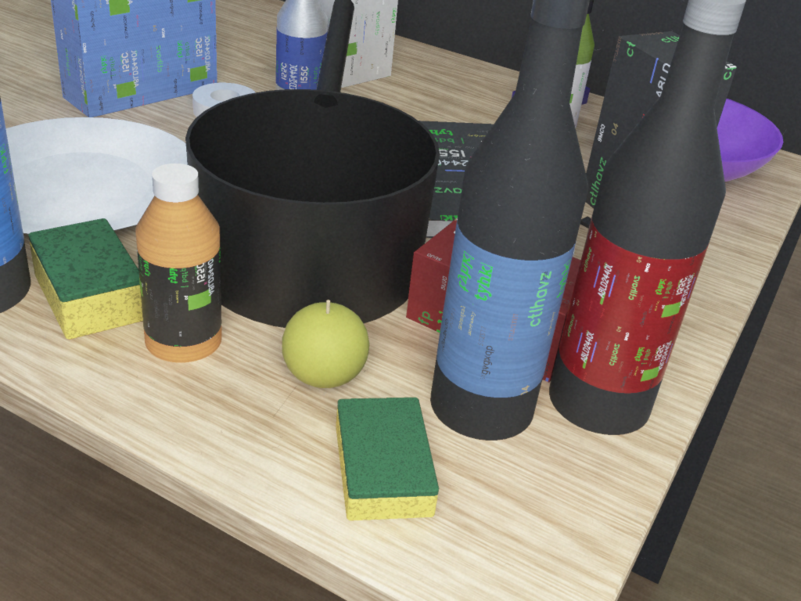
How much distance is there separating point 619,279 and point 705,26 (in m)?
0.161

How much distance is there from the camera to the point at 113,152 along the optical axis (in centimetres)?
91.8

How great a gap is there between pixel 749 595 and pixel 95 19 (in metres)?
1.364

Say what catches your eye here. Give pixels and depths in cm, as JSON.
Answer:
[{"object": "sponge", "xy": [87, 277], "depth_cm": 68.6}, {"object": "bottle", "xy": [179, 268], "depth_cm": 63.3}]

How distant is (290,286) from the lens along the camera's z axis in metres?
0.701

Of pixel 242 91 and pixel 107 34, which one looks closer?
pixel 107 34

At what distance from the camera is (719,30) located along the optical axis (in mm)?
514

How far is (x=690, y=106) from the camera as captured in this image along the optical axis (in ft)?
1.770

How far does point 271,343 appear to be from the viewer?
2.324 ft

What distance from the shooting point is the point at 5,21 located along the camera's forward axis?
1.180 meters

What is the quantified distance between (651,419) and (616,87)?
1.110ft

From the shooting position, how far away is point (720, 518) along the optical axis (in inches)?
68.00

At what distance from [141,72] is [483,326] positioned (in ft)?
1.925

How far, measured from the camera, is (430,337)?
734 mm

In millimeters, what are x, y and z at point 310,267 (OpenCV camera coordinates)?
(-67, -25, 690)

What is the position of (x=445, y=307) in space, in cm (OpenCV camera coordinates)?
(3.0, 0.5, 62.0)

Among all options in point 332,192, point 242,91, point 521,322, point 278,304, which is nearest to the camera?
point 521,322
